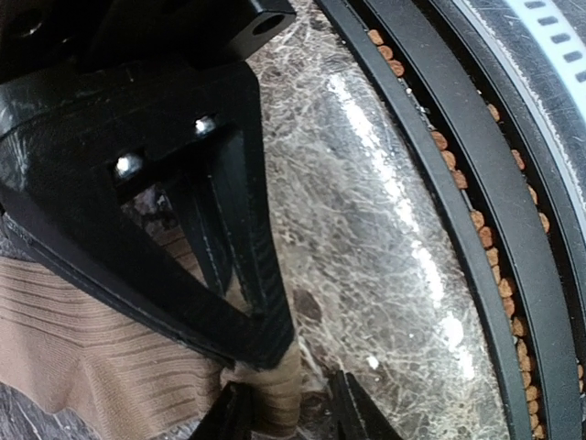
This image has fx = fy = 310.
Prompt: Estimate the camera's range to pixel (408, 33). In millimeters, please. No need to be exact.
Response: 107 millimetres.

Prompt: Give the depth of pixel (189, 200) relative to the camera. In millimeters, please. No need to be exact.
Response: 85 millimetres.

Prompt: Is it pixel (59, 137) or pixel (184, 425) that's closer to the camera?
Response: Pixel (59, 137).

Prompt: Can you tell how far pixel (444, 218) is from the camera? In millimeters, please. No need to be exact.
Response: 100 millimetres.

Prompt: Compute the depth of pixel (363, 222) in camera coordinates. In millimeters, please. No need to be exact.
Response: 103 millimetres.

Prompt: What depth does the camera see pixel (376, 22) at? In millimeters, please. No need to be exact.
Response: 111 millimetres.

